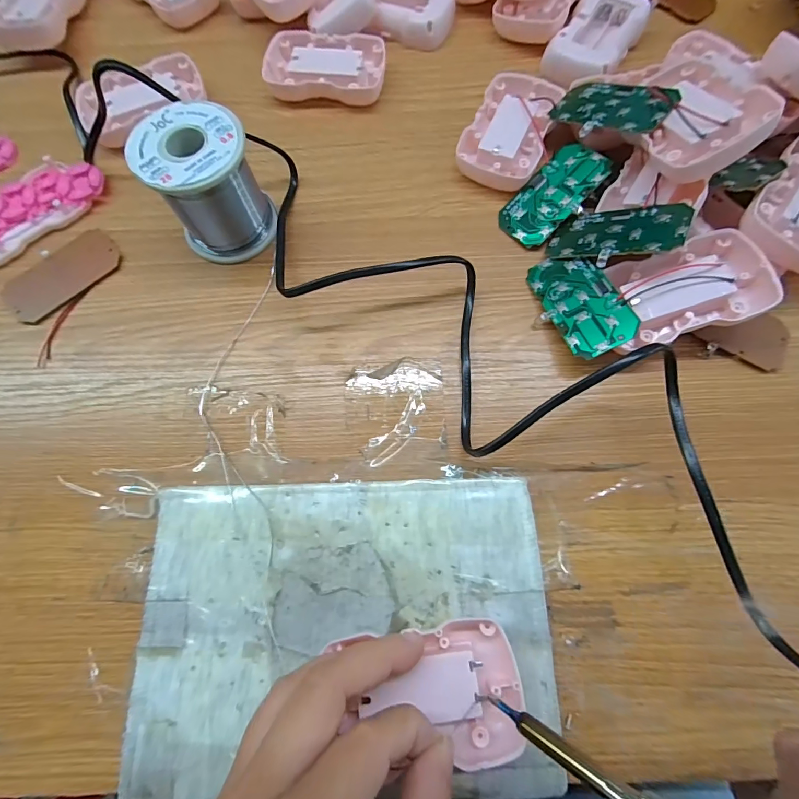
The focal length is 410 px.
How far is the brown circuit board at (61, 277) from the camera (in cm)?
27.1
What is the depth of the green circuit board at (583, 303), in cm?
24.0
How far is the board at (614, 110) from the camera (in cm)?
25.9
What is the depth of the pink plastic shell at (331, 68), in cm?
30.9
